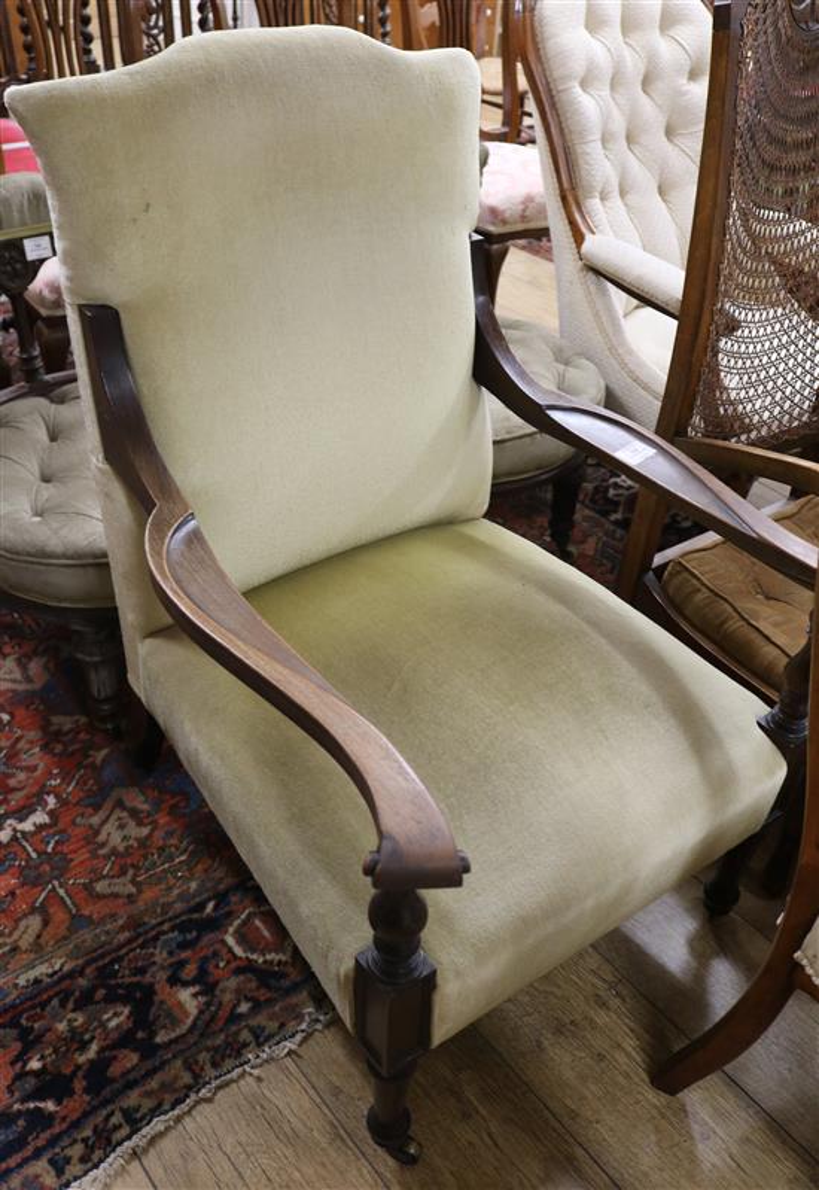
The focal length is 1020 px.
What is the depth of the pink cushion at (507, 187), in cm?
214.3
